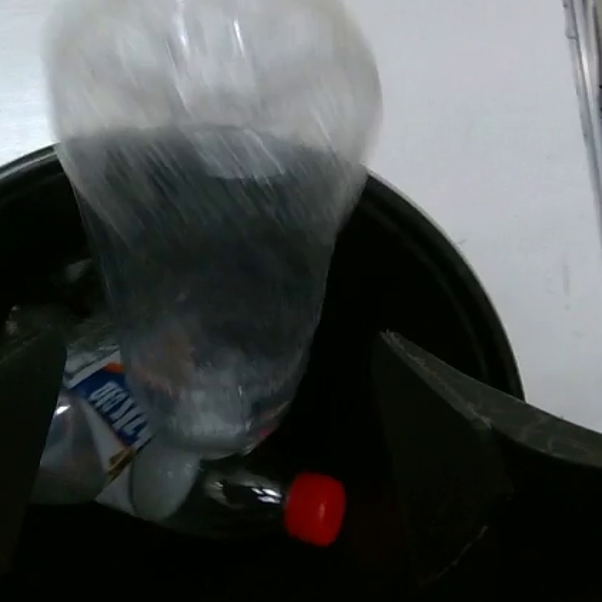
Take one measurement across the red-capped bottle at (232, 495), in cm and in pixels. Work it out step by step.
Physical span ~ 10.1 cm
Edge pixels: (132, 480), (344, 513)
Span in pixels = sqrt((344 - 132)**2 + (513 - 480)**2) = 215 px
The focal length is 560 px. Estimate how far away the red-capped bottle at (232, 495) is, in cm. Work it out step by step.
Distance = focal length * physical span / span in pixels = 560 * 10.1 / 215 = 26.3 cm
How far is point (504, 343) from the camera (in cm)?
19.9
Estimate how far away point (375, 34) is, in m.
0.50
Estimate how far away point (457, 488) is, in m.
0.09
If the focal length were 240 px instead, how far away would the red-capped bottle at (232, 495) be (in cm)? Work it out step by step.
Distance = focal length * physical span / span in pixels = 240 * 10.1 / 215 = 11.3 cm
